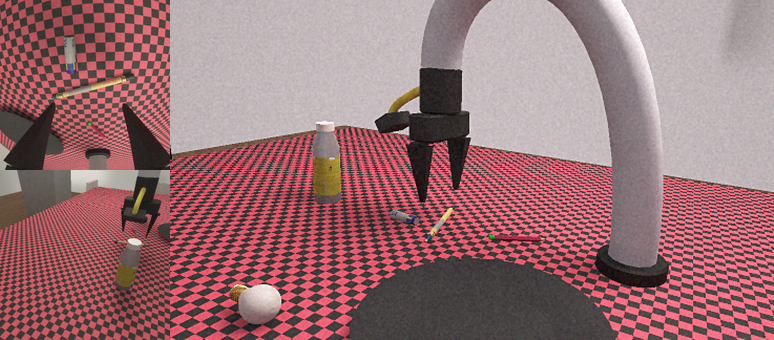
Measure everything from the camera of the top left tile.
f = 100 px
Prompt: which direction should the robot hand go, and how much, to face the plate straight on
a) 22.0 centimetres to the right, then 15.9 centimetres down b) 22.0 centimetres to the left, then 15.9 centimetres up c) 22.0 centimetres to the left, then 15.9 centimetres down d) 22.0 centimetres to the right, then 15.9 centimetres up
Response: c)

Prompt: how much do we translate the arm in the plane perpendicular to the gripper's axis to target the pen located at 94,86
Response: 0.9 centimetres to the right, then 0.3 centimetres up

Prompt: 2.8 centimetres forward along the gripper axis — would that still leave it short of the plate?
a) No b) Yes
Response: b)

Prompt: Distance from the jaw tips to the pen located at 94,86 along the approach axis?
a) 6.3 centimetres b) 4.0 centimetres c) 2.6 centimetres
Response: b)

